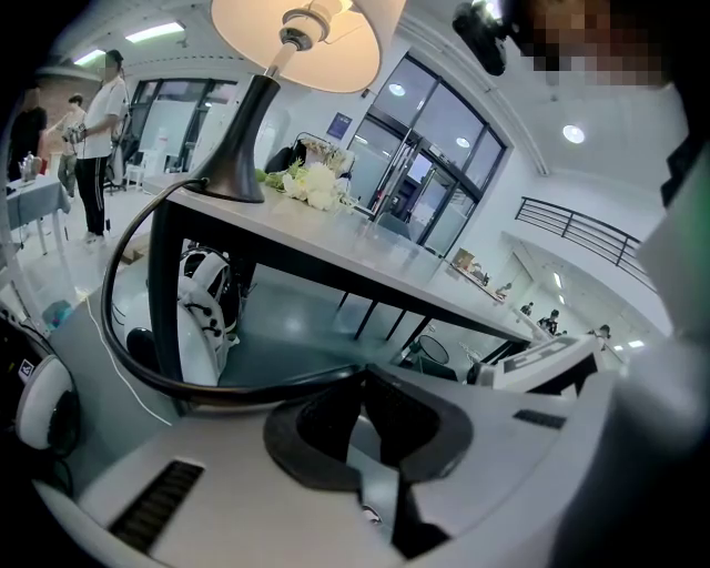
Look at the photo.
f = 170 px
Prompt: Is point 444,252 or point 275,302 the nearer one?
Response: Point 275,302

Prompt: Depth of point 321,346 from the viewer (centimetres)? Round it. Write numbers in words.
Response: Ninety-five centimetres

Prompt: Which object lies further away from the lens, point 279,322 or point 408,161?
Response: Point 408,161

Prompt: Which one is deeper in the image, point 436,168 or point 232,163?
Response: Point 436,168

